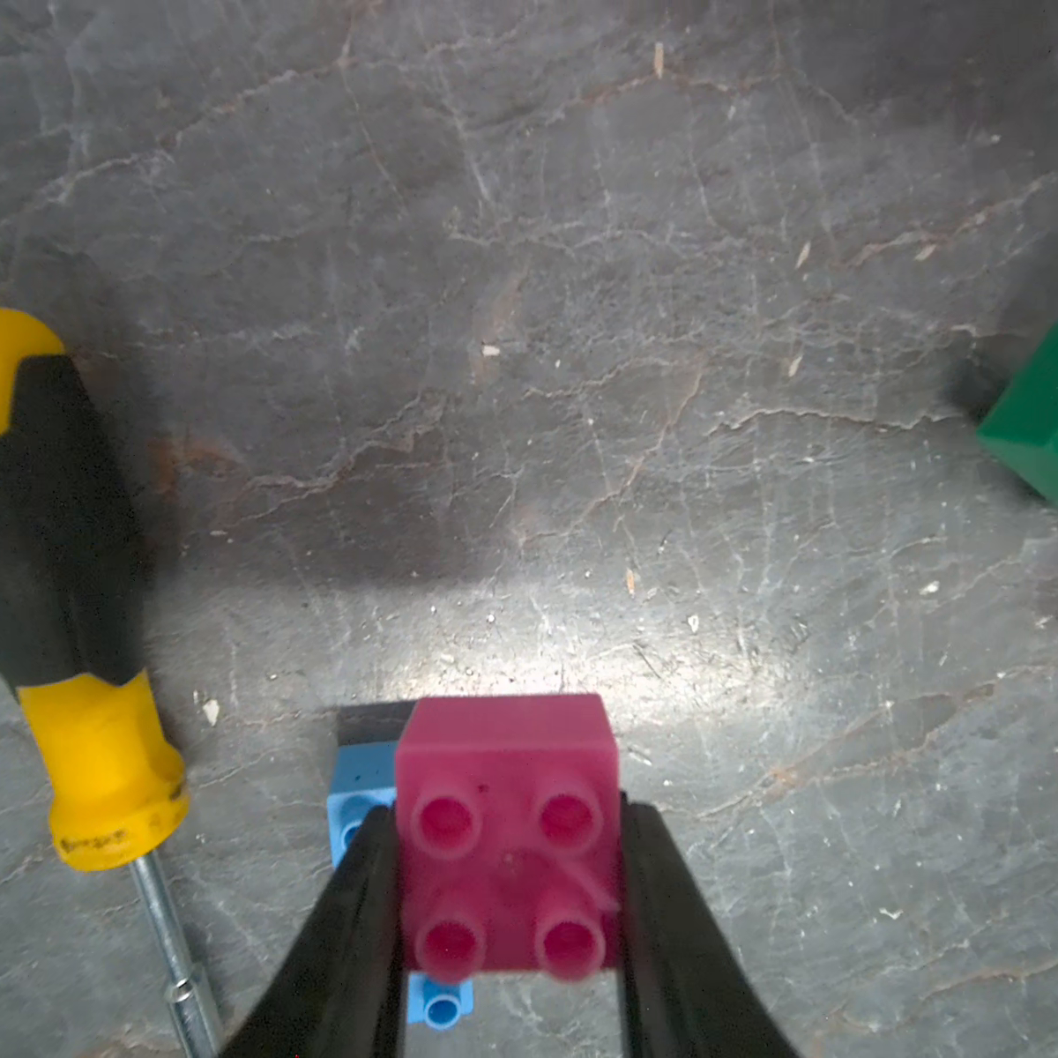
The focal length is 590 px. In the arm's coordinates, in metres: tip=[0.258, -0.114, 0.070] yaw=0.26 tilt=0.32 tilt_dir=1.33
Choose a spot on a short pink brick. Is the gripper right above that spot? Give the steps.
Short pink brick: at (507, 826)
Where the gripper would land: (504, 849)
Offset right in the image: about -0.002 m
Offset up in the image: about 0.012 m
Image right, in the arm's axes = (cos(yaw), sin(yaw)) = (cos(0.26), sin(0.26)) = (0.966, 0.257)
Image up, in the arm's axes = (-sin(yaw), cos(yaw)) = (-0.257, 0.966)
Move = offset right * image right + offset up * image up = -0.002 * (0.966, 0.257) + 0.012 * (-0.257, 0.966) = (-0.005, 0.011) m
New position = tip + move = (0.258, -0.114) + (-0.005, 0.011) = (0.253, -0.103) m
Distance to move = sqrt((-0.005)^2 + 0.011^2) = 0.012 m
Lined up (within 0.02 m)? 0.012 < 0.02, so yes
